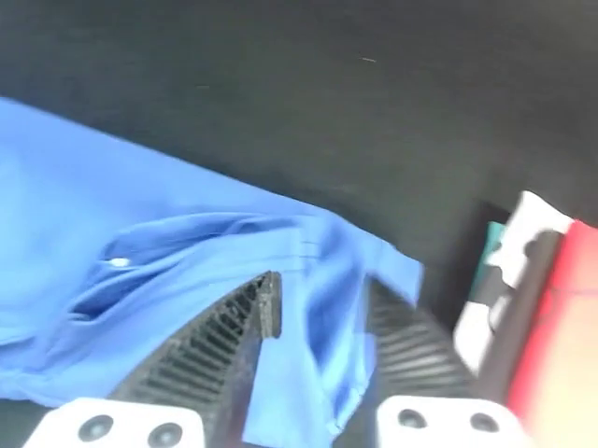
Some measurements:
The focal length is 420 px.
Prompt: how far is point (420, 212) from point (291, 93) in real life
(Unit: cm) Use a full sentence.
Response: Taking depth into account, point (291, 93) and point (420, 212) are 9.3 cm apart.

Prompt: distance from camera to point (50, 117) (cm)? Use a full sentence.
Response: The camera is separated from point (50, 117) by 21.0 cm.

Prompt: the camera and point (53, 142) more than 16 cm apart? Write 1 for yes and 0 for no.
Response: 1

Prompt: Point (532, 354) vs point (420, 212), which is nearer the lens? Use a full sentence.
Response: Comparing point (532, 354) and point (420, 212), the smaller distance from the camera belongs to point (532, 354).

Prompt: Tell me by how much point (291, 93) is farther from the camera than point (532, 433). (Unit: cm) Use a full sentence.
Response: The difference in camera distance, point (291, 93) minus point (532, 433), is 5.8 cm.

